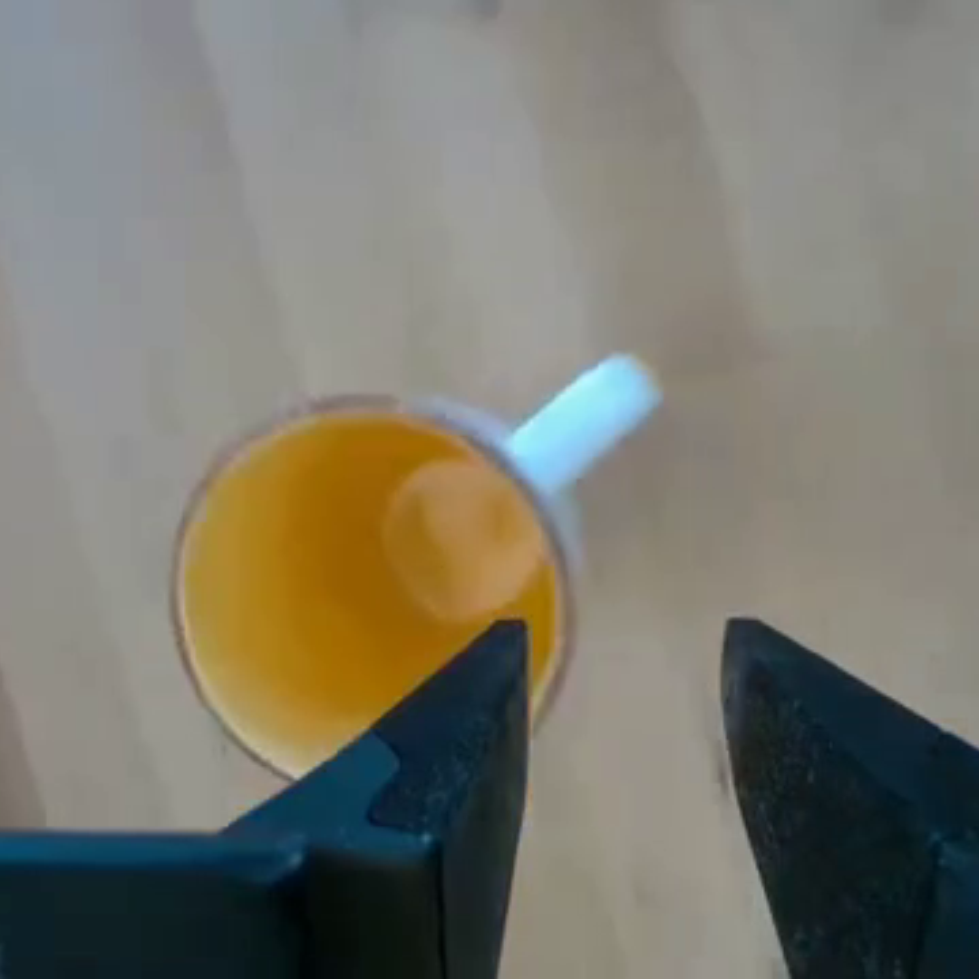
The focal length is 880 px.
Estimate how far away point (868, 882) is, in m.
0.07
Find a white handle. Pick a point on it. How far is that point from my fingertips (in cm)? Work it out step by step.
Where the fingertips would meet: at (622, 653), depth ≈ 11.0 cm
White handle: at (607, 398), depth ≈ 26.3 cm
Ahead = object depth − fingertip depth = 26.3 − 11.0 = 15.3 cm
Right of the fingertips ≈ 1.0 cm
Down from the fingertips ≈ -4.9 cm
Straight-line distance = √(ahead² + right² + down²) = √(15.3² + 1.0² + (-4.9)²) = 16.1 cm
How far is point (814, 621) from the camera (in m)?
0.27
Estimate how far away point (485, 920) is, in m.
0.08
